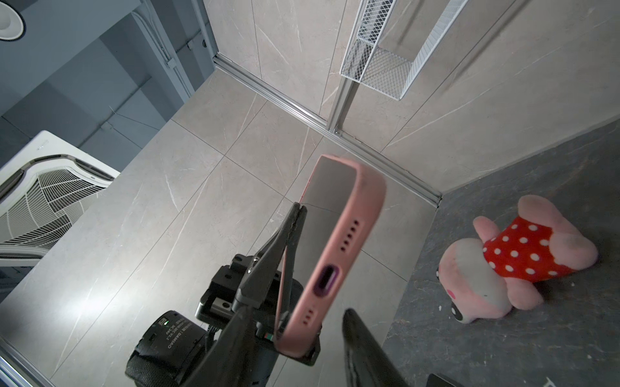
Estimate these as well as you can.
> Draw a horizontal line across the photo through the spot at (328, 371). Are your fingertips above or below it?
above
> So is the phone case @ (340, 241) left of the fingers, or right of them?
right
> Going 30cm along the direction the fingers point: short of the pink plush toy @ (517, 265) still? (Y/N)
N
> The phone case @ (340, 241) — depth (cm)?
6.8
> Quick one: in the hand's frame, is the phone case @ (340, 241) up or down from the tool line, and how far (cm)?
4.5 up
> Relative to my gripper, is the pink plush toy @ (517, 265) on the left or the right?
right
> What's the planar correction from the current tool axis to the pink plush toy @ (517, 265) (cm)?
29.0 right, then 12.1 down
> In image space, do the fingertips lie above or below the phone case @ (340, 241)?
below
